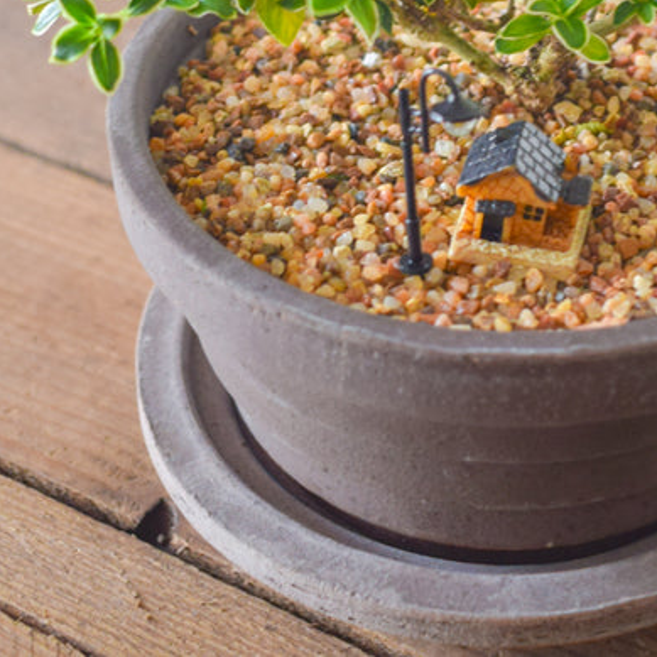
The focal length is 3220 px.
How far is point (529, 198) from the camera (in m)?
0.629
